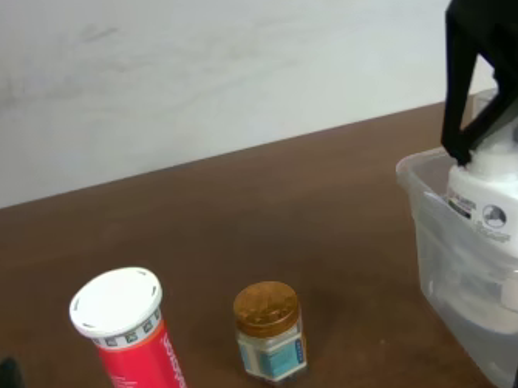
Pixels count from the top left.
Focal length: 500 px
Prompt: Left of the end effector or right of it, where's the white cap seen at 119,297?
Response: Left

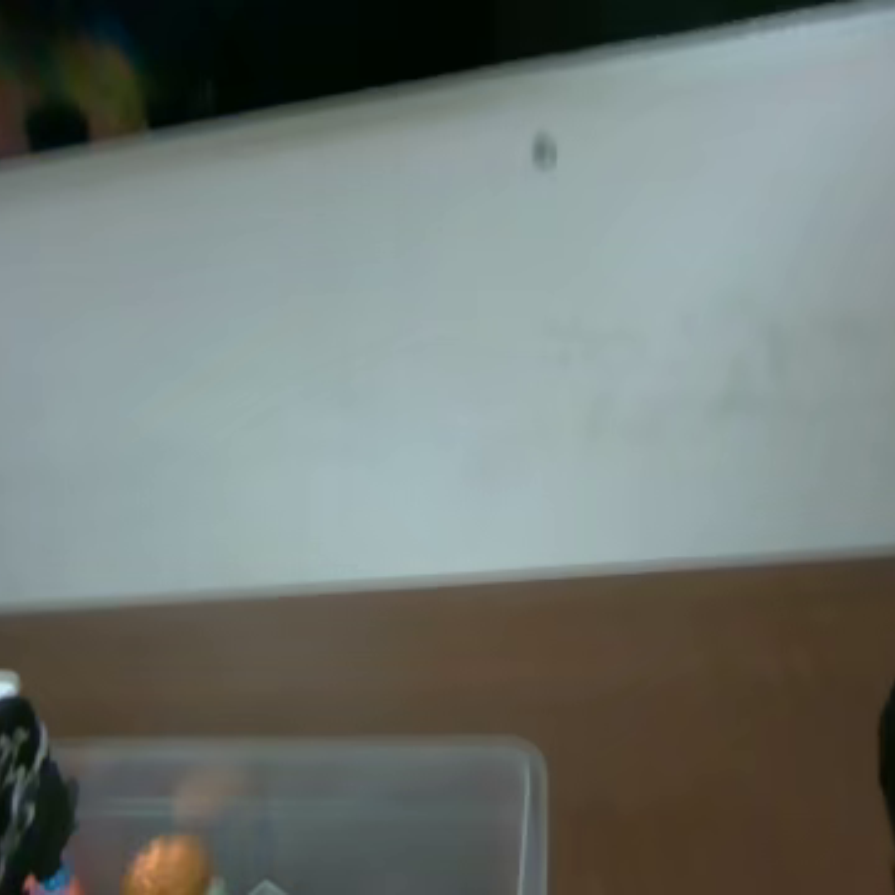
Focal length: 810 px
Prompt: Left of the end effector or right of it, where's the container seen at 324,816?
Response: Left

